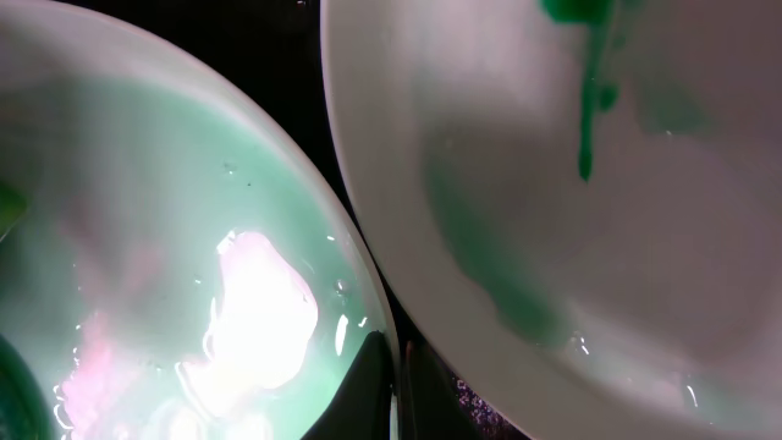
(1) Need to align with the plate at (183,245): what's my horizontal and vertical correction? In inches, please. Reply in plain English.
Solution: In the plane normal to the approach direction, the tool must move to align with the plate at (183,245) by 2.1 in left and 0.8 in up.
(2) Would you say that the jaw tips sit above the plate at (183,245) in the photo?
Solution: No.
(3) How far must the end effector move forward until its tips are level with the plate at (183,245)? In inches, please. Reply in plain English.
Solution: The approach depth from the fingertips to the plate at (183,245) is about 0.8 in.
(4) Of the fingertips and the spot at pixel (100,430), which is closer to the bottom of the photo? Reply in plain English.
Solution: The spot at pixel (100,430) is closer to the bottom edge than the fingertips.
